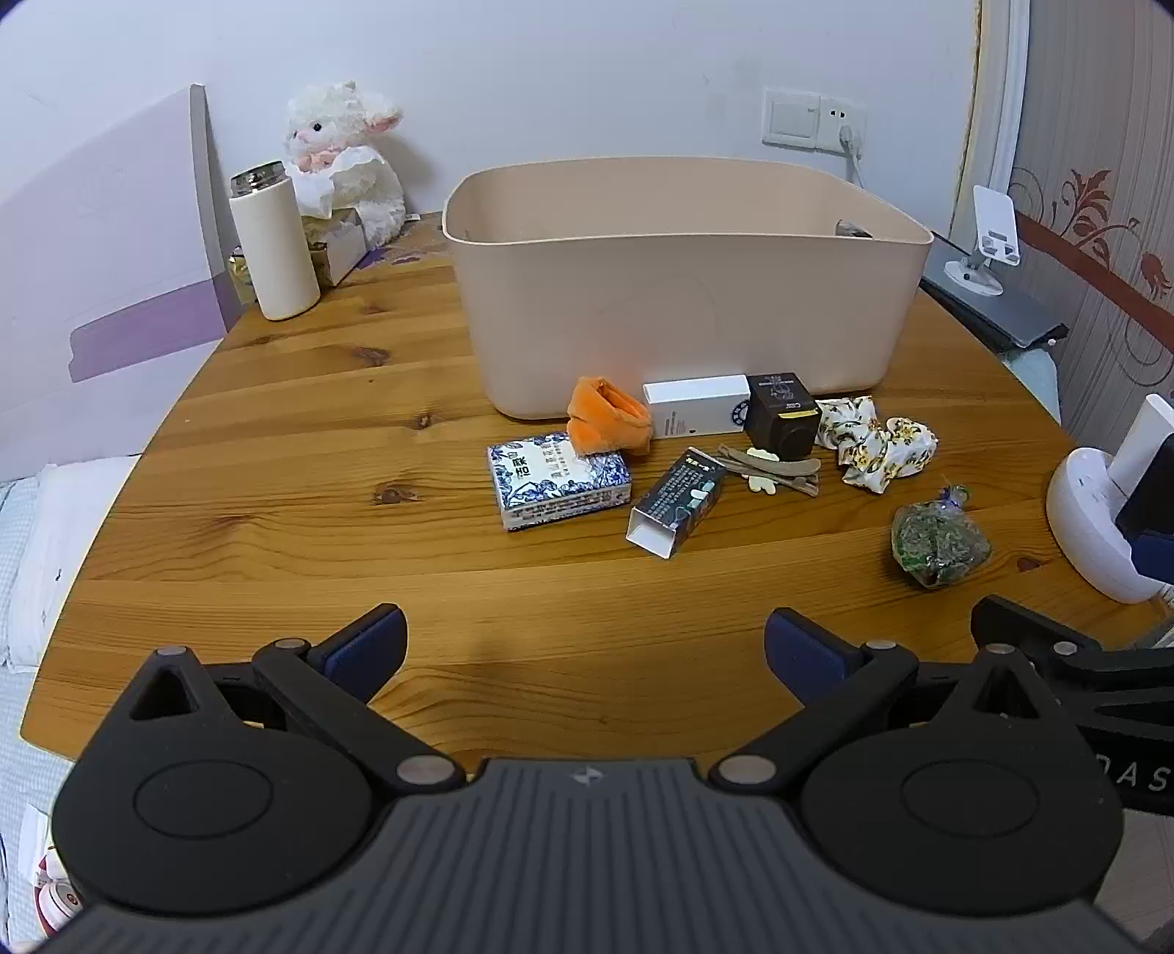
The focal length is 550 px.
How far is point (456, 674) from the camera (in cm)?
21.4
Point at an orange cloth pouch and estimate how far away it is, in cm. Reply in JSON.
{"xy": [609, 419], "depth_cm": 25.7}
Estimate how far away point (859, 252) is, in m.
0.254
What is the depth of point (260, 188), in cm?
38.3
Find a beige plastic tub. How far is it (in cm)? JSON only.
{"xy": [633, 273], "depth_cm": 25.2}
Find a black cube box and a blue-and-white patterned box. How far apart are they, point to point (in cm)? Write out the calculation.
Black cube box: at (780, 415), depth ≈ 28.0 cm
Blue-and-white patterned box: at (544, 481), depth ≈ 26.2 cm
Gap across the image ≈ 12.9 cm
Depth gap = 28.0 − 26.2 = 1.8 cm
Distance = √(gap across the image² + depth gap²) = √(12.9² + 1.8²) = 13.0 cm
